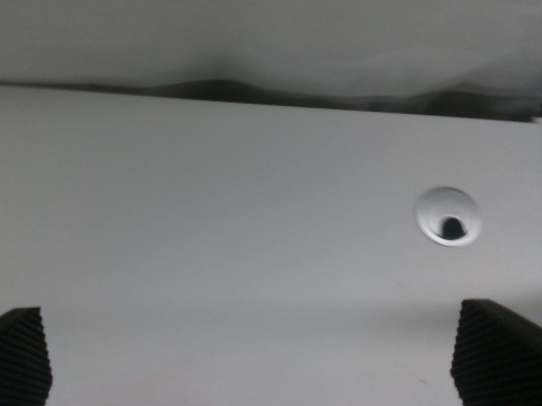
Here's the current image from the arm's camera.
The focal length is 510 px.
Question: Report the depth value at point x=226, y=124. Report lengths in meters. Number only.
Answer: 0.454

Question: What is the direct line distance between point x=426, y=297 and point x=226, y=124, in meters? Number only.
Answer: 0.225

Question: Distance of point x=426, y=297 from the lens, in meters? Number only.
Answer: 0.436

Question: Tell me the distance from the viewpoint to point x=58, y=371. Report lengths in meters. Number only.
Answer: 0.370

